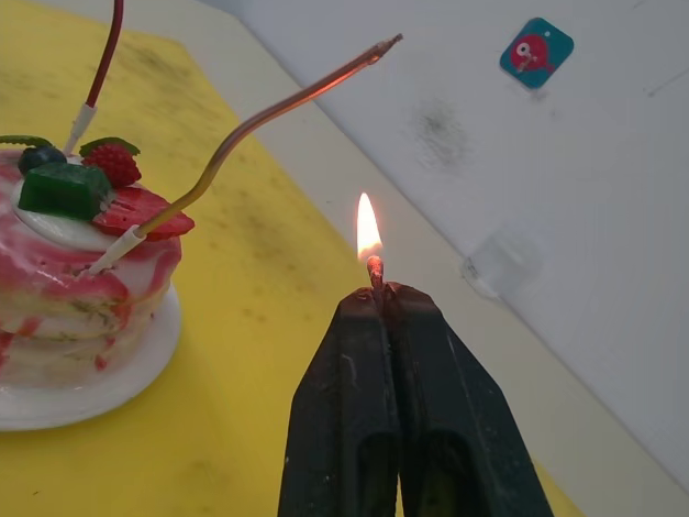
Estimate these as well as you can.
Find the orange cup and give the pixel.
can't see any orange cup
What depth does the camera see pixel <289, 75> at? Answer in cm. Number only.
75.6
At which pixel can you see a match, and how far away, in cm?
<375, 268>, 10.5 cm
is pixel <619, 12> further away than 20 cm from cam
yep
